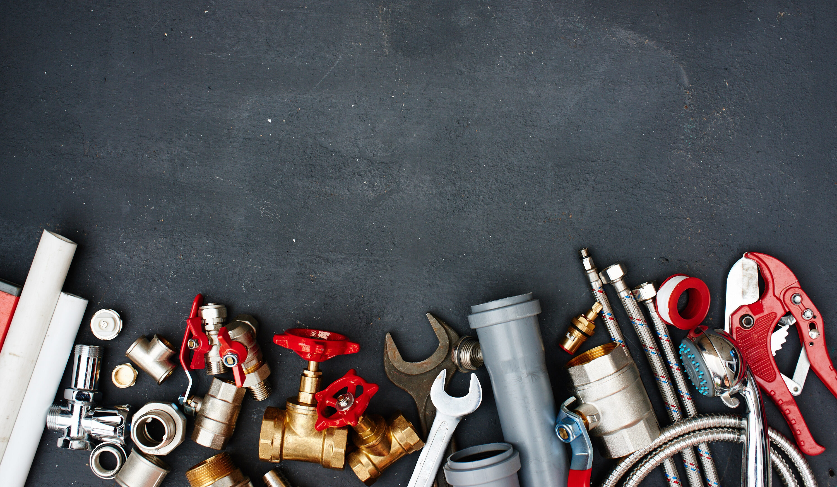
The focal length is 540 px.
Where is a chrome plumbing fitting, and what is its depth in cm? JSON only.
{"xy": [85, 407], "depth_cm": 49.2}
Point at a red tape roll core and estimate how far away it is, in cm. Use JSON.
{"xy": [675, 295], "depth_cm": 48.1}
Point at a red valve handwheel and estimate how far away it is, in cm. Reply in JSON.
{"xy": [315, 343], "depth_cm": 44.5}
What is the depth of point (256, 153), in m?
0.515
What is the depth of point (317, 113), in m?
0.515
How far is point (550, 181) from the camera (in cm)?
51.2
